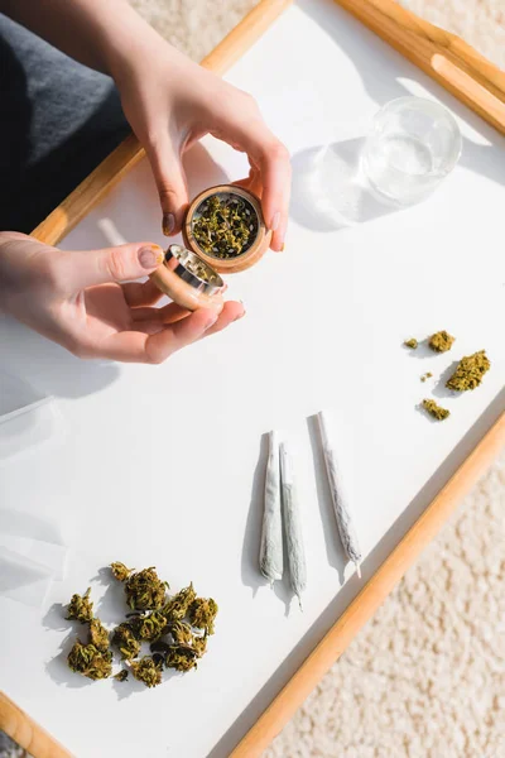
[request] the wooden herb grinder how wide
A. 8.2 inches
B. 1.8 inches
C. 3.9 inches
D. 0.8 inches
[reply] B
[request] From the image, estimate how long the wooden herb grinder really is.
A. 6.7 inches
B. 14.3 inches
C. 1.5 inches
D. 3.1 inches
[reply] D
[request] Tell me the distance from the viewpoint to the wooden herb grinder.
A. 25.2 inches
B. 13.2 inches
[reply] A
